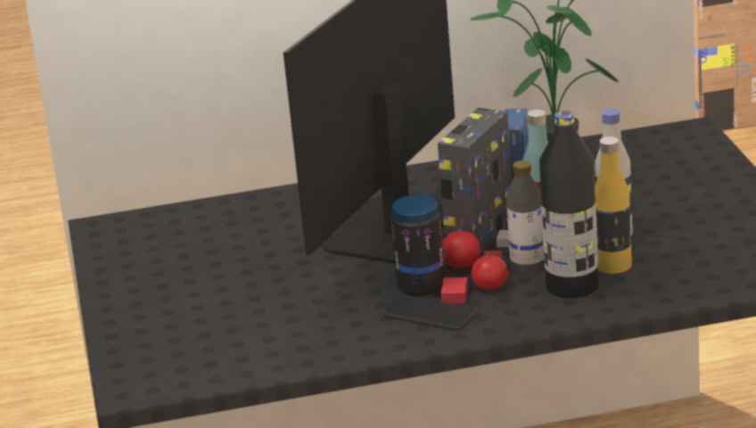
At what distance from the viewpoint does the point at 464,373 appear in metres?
4.215

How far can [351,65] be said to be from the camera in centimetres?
338.6

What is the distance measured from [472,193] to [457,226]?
0.073m

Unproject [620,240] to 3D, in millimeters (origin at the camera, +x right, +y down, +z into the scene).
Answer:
(403, 44, 3374)

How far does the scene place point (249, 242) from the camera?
3.618m

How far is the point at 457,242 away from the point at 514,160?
0.229 m

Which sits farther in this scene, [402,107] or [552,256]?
[402,107]

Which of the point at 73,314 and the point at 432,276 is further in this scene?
the point at 73,314

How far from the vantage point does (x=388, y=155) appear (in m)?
3.508

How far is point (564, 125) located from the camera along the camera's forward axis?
322.9cm

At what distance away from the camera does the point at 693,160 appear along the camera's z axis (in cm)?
377.2

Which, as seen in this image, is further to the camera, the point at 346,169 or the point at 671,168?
the point at 671,168

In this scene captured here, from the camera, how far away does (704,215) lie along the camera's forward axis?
3564 millimetres

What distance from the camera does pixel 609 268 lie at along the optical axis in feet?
11.149

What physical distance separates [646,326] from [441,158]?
1.517 ft

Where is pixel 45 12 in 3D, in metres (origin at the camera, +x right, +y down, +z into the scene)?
(-0.609, -0.370, 3.711)

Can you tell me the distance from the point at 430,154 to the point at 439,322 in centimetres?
76.3
